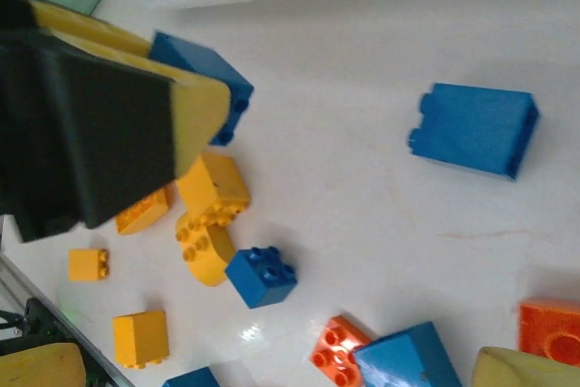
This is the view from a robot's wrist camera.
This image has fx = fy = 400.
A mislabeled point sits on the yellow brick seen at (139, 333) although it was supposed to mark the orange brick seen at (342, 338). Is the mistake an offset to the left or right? left
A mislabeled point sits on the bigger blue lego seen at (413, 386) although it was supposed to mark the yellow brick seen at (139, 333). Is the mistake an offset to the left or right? right
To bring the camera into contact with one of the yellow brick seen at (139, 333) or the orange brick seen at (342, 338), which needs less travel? the orange brick
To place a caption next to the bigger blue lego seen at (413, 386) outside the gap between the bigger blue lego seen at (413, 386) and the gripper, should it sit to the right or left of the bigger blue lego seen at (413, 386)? right
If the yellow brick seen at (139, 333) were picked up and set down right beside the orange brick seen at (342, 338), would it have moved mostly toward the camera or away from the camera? toward the camera
